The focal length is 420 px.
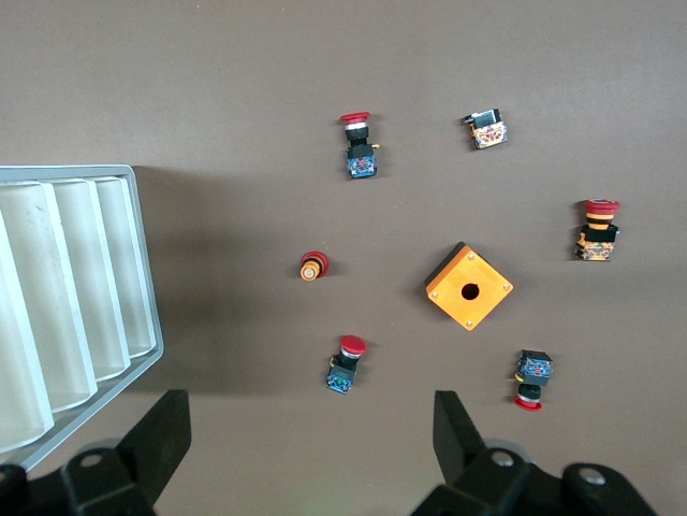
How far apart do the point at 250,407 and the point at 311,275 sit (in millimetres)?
259

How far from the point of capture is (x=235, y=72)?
1.745ft

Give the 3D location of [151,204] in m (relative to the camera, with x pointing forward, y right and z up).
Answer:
(0.585, -0.275, 0.082)

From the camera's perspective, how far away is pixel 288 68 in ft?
1.721

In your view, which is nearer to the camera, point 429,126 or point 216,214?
point 429,126

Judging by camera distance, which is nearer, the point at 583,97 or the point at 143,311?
the point at 583,97

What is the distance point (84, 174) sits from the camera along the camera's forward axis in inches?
19.06

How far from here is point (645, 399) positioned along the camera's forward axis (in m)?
0.585

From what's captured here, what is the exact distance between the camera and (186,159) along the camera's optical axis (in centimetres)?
56.5

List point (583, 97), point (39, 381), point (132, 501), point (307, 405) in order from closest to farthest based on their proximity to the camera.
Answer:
point (132, 501) → point (39, 381) → point (583, 97) → point (307, 405)

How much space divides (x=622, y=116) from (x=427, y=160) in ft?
0.781

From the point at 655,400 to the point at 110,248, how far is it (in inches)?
30.69

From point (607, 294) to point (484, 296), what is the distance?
18.9 centimetres

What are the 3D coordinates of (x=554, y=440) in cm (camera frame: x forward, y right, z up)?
(61.4, 30.9, -26.4)

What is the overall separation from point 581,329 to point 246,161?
0.512m

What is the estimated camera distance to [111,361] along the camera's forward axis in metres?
0.541

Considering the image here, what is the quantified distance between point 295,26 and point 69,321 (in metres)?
0.441

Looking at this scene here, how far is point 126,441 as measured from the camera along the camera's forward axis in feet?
0.380

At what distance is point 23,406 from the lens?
1.371 feet

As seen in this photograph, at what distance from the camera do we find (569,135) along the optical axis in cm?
51.3

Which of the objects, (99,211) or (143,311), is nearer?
(99,211)

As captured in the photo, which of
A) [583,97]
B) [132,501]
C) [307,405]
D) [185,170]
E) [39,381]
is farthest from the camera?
[307,405]

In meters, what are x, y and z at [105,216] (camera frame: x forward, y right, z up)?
(0.538, -0.314, 0.060)
